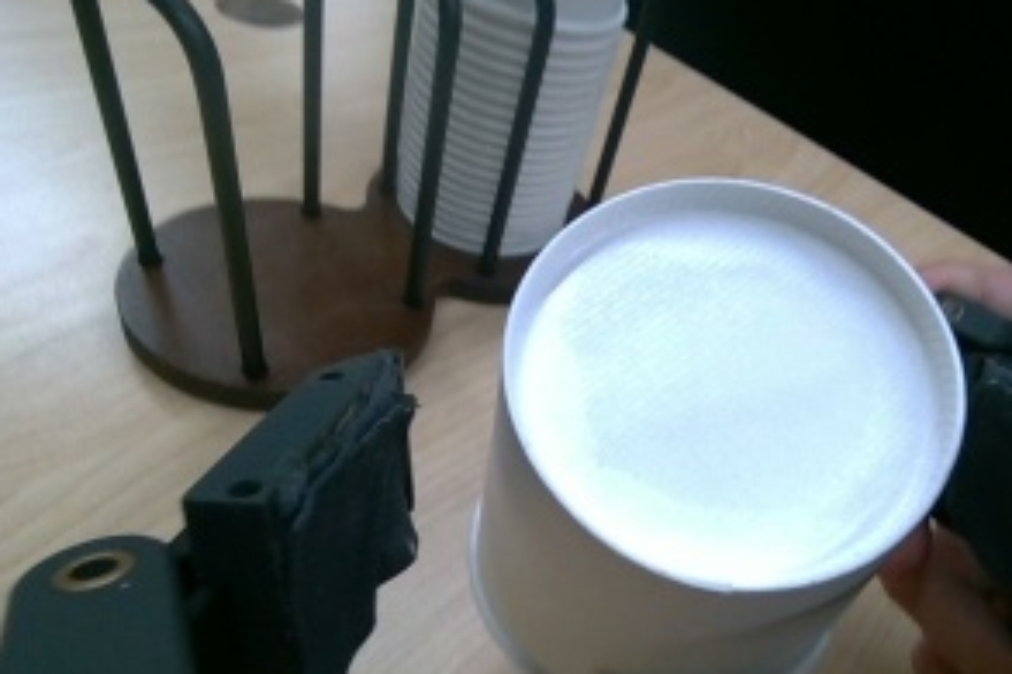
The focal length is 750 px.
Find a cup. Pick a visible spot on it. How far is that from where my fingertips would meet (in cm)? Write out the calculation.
Where the fingertips would meet: at (671, 433), depth ≈ 11.4 cm
Cup: at (730, 419), depth ≈ 9.3 cm
Ahead = object depth - fingertip depth = 9.3 - 11.4 = -2.1 cm
Right of the fingertips ≈ 0.6 cm
Down from the fingertips ≈ -0.3 cm
Distance = √(ahead² + right² + down²) = √((-2.1)² + 0.6² + (-0.3)²) = 2.2 cm
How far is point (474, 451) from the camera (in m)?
0.259
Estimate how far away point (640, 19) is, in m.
0.289
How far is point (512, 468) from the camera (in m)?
0.093
